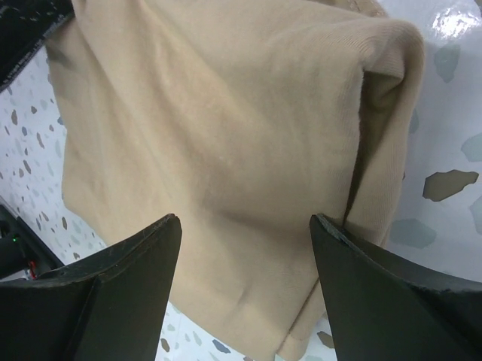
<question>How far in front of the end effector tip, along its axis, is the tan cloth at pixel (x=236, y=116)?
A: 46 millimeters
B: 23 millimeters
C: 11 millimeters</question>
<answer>A: 46 millimeters</answer>
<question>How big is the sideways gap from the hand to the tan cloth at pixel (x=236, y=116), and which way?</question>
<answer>Left by 4 millimeters</answer>
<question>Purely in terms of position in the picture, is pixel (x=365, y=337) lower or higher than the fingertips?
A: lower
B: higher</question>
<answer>A: lower</answer>
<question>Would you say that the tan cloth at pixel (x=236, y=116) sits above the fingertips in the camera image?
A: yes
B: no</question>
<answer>A: yes</answer>
